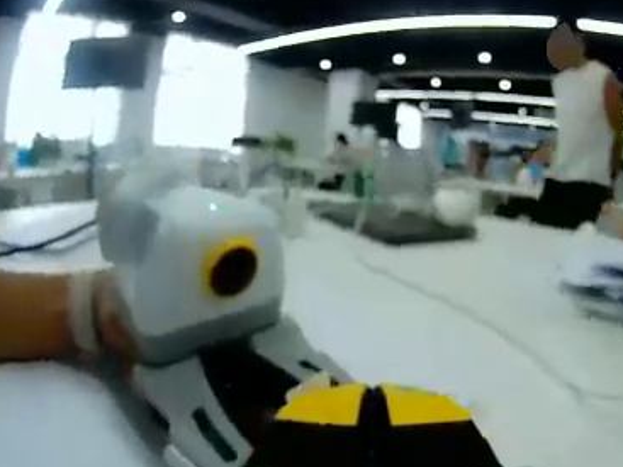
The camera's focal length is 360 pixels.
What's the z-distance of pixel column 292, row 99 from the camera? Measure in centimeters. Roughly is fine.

584 cm

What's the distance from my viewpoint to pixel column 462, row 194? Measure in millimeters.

703 mm

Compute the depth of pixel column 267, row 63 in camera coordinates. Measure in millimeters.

5358 mm

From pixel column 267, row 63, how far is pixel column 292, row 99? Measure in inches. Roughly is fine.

31 in

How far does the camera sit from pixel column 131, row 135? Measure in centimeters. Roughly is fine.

399 cm

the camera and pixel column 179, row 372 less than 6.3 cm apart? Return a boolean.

False

